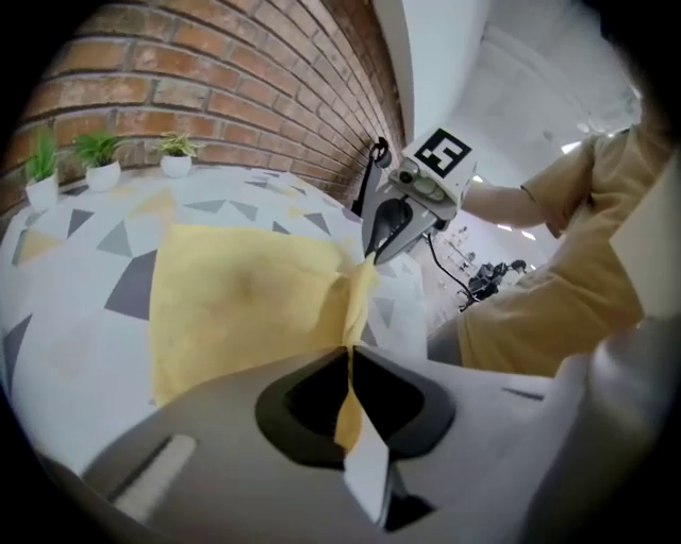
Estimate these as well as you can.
Could you check if the surface at <459, 181> is closer to the camera than 10 in? -> yes
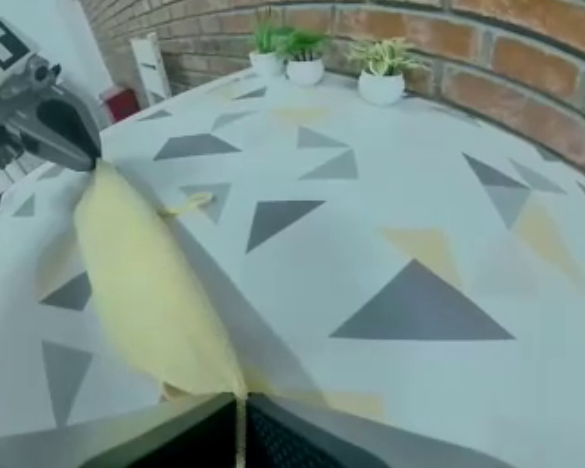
Could you check if the surface at <325, 387> is closer to the camera than 7.8 in? -> yes
